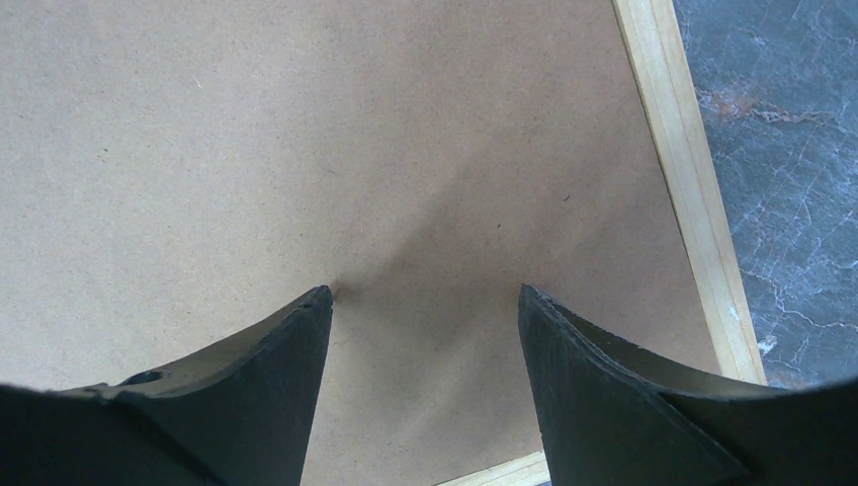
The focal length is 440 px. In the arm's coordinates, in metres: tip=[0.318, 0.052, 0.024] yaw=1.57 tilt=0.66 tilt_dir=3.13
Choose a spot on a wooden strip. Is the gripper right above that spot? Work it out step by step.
Wooden strip: pixel (722, 299)
Spot straight below the gripper: (423, 283)
Gap right in the picture ~ 0.113 m
Gap up in the picture ~ -0.007 m
Picture right, in the arm's axes = (cos(yaw), sin(yaw)) = (cos(1.57), sin(1.57)) = (0.001, 1.000)
Picture up, in the arm's axes = (-sin(yaw), cos(yaw)) = (-1.000, 0.001)
Move = gap right * picture right + gap up * picture up = 0.113 * (0.001, 1.000) + (-0.007) * (-1.000, 0.001) = (0.007, 0.113) m
New position = tip + move = (0.318, 0.052) + (0.007, 0.113) = (0.325, 0.165) m
Distance to move = sqrt(0.007**2 + 0.113**2) = 0.113 m
Lined up (within 0.02 m)? 0.113 >= 0.02, so no
